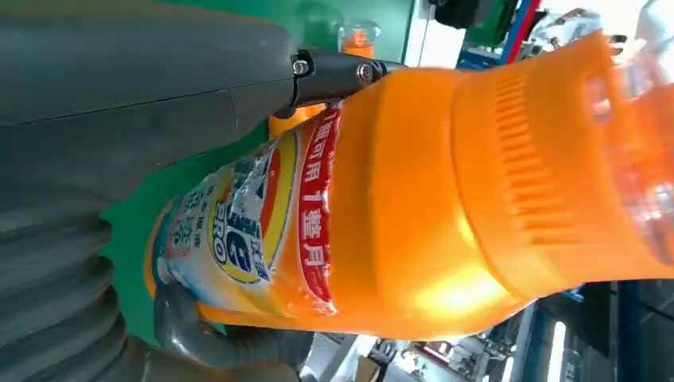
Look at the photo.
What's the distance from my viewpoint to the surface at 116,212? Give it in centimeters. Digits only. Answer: 30.6
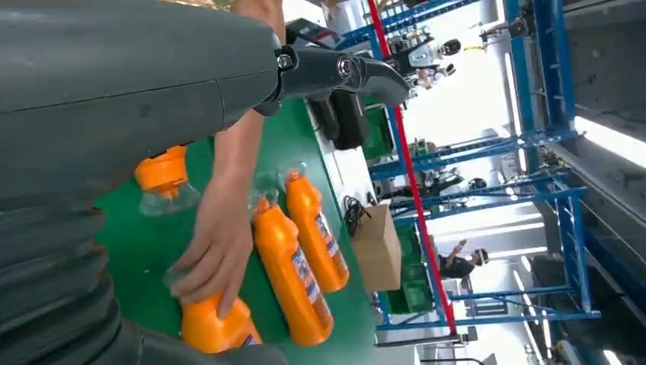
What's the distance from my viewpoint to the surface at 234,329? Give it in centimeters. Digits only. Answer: 37.1
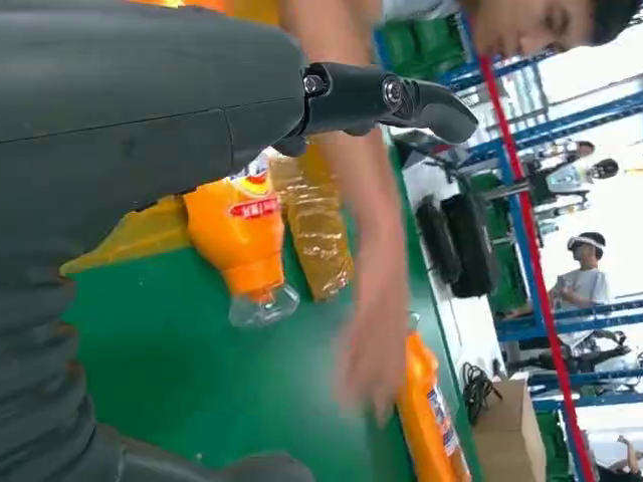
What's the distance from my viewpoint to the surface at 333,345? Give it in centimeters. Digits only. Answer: 53.5
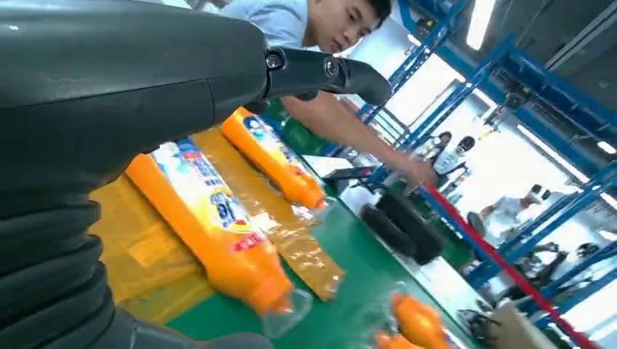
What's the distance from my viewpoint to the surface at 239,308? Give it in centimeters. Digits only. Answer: 34.7
